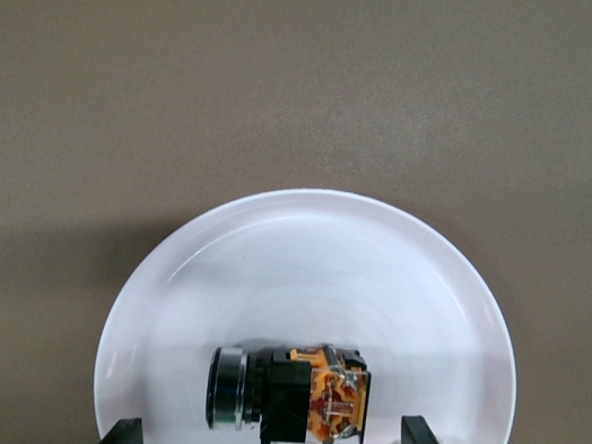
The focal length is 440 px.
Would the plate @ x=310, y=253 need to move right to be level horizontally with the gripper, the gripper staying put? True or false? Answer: False
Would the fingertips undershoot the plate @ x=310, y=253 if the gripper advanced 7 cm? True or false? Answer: False
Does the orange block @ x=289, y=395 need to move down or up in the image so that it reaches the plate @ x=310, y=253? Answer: Up
